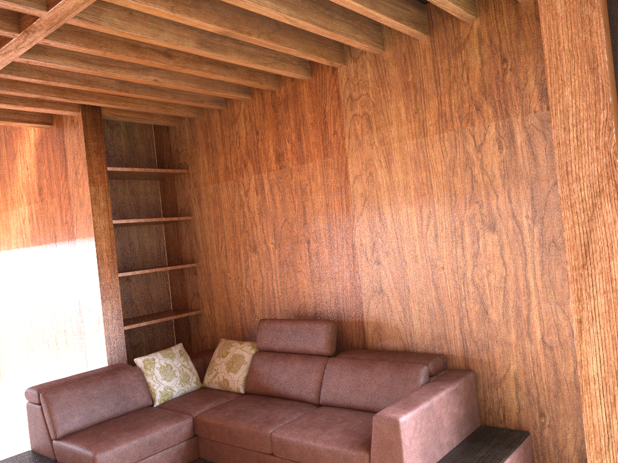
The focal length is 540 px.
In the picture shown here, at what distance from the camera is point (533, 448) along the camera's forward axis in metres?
2.69

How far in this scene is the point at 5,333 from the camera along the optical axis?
4.78 m

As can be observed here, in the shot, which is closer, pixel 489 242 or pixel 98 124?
pixel 489 242

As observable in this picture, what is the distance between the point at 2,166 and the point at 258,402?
3146 mm

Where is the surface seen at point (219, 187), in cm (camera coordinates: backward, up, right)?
(-408, 36, -75)

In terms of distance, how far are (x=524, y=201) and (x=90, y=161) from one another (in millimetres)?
2814

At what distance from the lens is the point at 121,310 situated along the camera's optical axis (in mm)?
3769

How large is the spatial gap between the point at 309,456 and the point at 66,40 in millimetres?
2288

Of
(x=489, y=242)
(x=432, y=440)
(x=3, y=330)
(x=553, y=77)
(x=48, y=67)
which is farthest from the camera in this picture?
(x=3, y=330)

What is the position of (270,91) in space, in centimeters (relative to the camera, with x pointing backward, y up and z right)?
(-368, 99, -32)

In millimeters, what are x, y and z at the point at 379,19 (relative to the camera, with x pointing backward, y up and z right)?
(-2607, 1048, 303)

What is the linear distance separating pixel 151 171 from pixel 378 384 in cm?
236

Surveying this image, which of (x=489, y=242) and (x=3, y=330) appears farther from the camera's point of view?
(x=3, y=330)

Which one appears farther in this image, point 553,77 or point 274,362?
point 274,362

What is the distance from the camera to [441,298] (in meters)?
2.96

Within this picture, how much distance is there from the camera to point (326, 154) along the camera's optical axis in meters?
3.40

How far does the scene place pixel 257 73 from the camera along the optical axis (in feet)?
11.4

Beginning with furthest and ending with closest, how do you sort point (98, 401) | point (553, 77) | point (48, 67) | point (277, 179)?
point (277, 179)
point (98, 401)
point (48, 67)
point (553, 77)

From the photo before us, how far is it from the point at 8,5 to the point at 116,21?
0.45m

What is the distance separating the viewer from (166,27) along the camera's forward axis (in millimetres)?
2611

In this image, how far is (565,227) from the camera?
3.18ft

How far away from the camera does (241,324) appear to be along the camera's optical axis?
159 inches

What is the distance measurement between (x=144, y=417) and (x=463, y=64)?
105 inches
